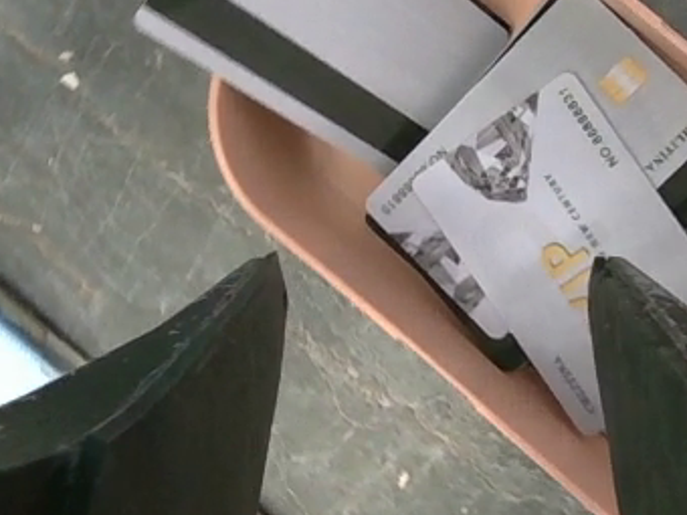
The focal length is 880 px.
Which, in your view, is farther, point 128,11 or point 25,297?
point 25,297

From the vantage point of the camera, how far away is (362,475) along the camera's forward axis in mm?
275

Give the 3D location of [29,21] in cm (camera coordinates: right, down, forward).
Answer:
(-9.9, -7.6, 28.5)

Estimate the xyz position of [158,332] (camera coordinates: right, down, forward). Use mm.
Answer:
(-22, 9, 111)

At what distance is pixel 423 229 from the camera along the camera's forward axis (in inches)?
9.53

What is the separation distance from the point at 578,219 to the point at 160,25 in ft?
0.384

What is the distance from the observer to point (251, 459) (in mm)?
130

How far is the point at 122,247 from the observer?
0.288m

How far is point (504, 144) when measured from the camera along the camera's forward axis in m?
0.231

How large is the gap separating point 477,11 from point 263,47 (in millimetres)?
58

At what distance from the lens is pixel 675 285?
0.738 feet

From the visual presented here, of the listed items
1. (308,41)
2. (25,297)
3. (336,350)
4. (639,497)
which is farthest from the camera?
(25,297)

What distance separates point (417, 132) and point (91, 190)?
110 mm

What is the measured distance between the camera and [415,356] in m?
0.265

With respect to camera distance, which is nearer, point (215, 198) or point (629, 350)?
point (629, 350)

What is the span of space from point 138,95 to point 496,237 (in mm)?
122

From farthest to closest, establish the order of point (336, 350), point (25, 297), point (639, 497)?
point (25, 297)
point (336, 350)
point (639, 497)

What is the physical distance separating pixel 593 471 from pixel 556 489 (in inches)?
1.49

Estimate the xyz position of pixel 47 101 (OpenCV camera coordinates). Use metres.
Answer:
(-0.093, -0.050, 0.288)

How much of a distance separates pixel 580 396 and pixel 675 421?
142mm

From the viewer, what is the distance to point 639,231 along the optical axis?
0.737 ft

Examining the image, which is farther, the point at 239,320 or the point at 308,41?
the point at 308,41

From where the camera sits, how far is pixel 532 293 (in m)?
0.235
